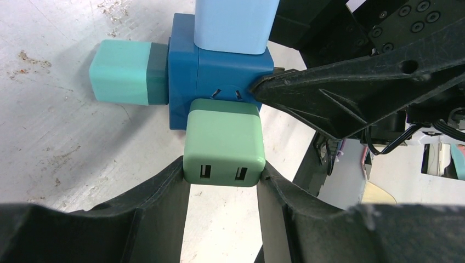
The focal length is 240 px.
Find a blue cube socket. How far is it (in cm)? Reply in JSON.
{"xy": [214, 75], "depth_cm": 13.4}
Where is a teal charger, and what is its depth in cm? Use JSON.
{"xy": [128, 73], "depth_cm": 13.9}
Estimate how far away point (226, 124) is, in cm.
13.3
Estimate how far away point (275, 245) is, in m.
0.078
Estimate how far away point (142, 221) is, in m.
0.070
